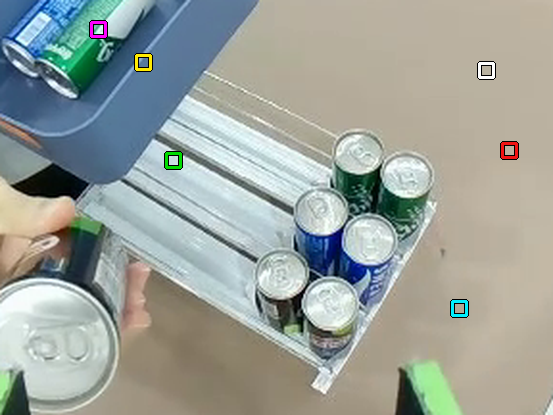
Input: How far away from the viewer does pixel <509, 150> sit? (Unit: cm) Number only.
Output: 83.4
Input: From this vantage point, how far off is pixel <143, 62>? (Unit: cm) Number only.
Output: 53.7
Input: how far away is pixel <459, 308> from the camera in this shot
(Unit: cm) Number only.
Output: 75.2
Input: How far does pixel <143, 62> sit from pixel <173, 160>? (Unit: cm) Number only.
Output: 31.7
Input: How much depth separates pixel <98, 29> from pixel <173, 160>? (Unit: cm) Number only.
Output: 24.9
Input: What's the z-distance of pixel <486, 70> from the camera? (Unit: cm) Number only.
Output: 88.9
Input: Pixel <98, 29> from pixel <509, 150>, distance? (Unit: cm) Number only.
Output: 52.0
